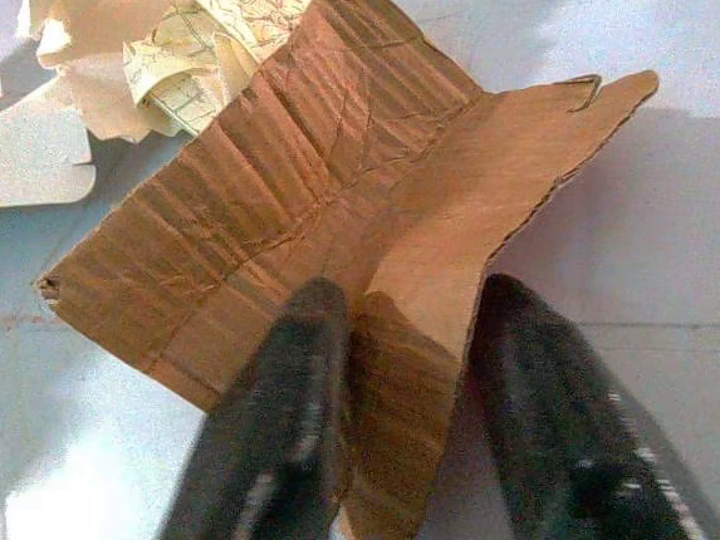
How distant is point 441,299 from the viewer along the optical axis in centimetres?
8.6

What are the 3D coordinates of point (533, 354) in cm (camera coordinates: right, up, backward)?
(2.5, -1.2, -7.3)

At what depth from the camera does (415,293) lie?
92 millimetres

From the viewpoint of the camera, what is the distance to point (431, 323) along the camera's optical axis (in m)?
0.085

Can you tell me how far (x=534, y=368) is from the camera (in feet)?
0.233

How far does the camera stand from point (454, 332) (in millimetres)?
81

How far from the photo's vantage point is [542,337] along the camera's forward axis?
7.5cm

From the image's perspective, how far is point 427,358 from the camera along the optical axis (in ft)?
0.278

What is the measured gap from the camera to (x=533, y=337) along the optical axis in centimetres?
7.5

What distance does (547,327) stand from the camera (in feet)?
0.251
